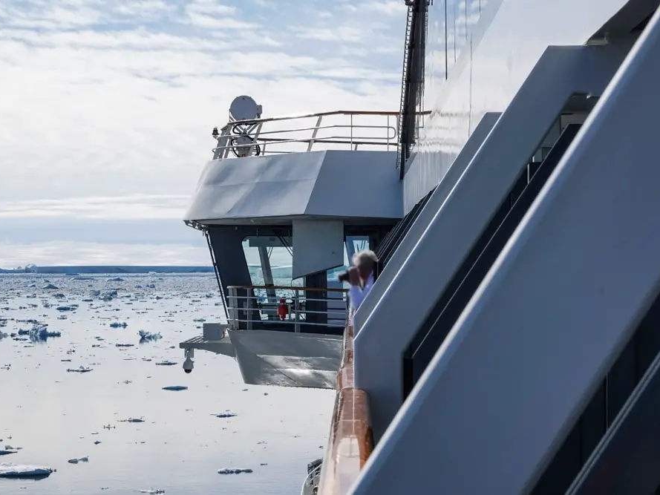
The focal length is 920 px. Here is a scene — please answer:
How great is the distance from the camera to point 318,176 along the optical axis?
45.7ft

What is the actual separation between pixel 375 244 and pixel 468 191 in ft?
43.1

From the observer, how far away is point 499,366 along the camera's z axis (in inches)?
36.0

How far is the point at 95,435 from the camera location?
1811 inches

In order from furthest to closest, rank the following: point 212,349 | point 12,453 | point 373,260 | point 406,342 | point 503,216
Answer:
point 12,453
point 212,349
point 373,260
point 503,216
point 406,342

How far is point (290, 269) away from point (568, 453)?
527 inches

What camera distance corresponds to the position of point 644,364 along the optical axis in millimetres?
1848

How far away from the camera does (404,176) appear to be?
13351 mm

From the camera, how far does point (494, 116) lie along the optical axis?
3095 millimetres

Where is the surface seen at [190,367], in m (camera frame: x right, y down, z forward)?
(-2.32, 2.00, 15.24)

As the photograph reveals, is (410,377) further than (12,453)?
No

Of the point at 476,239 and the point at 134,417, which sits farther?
the point at 134,417

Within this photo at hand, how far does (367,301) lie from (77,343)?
72.6 meters

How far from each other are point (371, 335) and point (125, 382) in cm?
5614

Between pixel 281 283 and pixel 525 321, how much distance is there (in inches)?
581

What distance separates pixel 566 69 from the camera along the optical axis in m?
2.13

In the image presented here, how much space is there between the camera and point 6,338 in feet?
253

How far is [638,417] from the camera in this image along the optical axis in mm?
1076

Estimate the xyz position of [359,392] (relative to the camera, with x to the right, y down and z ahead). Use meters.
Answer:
(0.09, 0.43, 2.76)

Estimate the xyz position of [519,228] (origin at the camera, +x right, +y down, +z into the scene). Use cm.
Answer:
(20, -2, 95)

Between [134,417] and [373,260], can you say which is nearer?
[373,260]

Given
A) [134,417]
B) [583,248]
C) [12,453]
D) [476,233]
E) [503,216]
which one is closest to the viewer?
[583,248]

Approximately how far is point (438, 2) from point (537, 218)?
20.6ft
